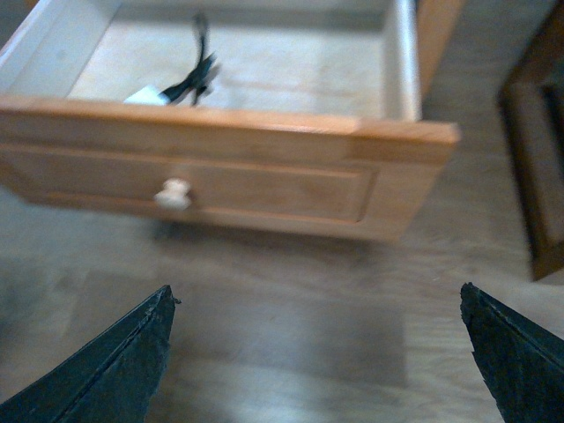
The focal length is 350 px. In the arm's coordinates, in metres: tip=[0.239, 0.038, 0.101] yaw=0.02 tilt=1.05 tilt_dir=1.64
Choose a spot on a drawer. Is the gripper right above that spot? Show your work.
Drawer: pixel (308, 140)
Where the gripper would land: (308, 393)
Offset right in the picture ≈ 0.002 m
Offset up in the picture ≈ 0.108 m
Picture right, in the arm's axes = (cos(yaw), sin(yaw)) = (cos(0.02), sin(0.02)) = (1.000, 0.020)
Picture up, in the arm's axes = (-sin(yaw), cos(yaw)) = (-0.020, 1.000)
Move = offset right · picture right + offset up · picture up = 0.002 · (1.000, 0.020) + 0.108 · (-0.020, 1.000) = (0.000, 0.108) m
Goal = tip + move = (0.239, 0.038) + (0.000, 0.108) = (0.239, 0.146) m
Distance to move = √(0.000² + 0.108²) = 0.108 m
Lined up (within 0.02 m)? 0.108 ≥ 0.02, so no
